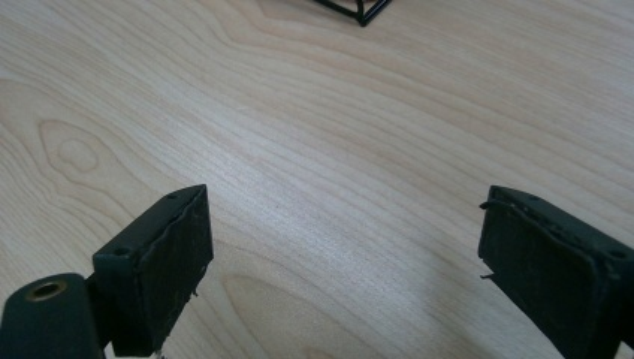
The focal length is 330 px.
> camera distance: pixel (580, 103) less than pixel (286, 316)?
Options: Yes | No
No
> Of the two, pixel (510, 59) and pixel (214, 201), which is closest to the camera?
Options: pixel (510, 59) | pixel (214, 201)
pixel (214, 201)
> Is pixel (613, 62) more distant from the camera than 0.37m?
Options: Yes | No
No
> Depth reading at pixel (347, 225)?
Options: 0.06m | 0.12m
0.12m
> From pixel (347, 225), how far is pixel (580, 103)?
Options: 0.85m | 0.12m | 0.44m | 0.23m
0.12m
